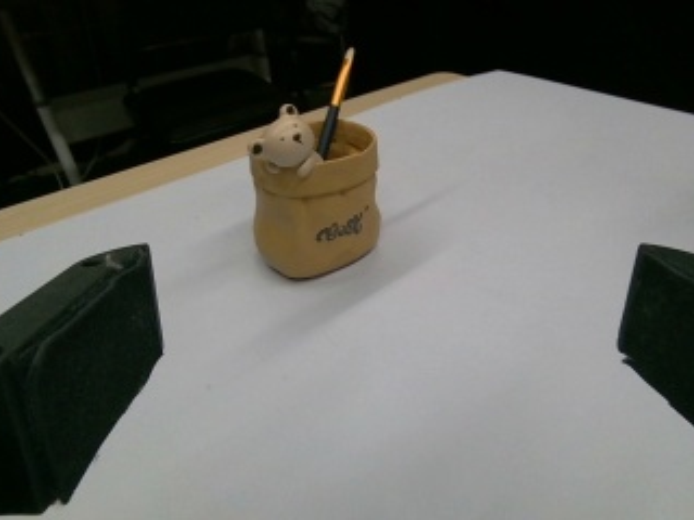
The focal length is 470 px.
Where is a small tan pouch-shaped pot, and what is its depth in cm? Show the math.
Position in the image: (317, 213)
Edge pixels: (257, 203), (373, 196)
Size in the image = √((373 - 257)² + (203 - 196)²) = 116 px
True size ≈ 7.2 cm
Depth = focal length × true size / size in the image = 470 × 7.2 / 116 = 29.2 cm
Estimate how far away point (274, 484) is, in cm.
19.7
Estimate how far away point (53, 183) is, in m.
1.73
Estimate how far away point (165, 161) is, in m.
0.50
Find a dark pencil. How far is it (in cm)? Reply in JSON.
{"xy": [330, 122], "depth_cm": 29.1}
